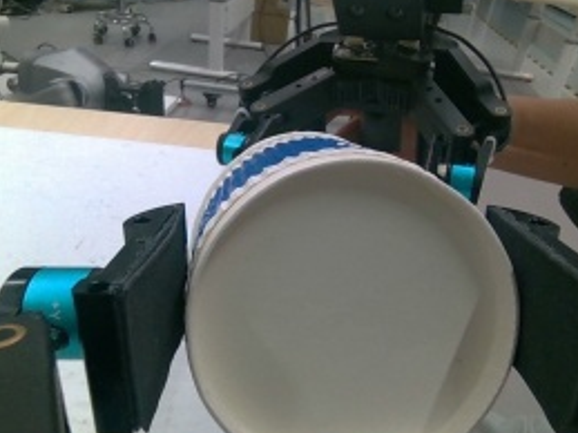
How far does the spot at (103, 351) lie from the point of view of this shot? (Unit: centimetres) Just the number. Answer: 7.3
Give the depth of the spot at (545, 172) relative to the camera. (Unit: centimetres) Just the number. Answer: 34.2
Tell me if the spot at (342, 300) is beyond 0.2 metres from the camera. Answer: no
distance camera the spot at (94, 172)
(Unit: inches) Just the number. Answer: 17.1
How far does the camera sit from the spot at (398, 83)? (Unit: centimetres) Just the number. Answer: 24.1
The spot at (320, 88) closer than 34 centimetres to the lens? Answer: yes
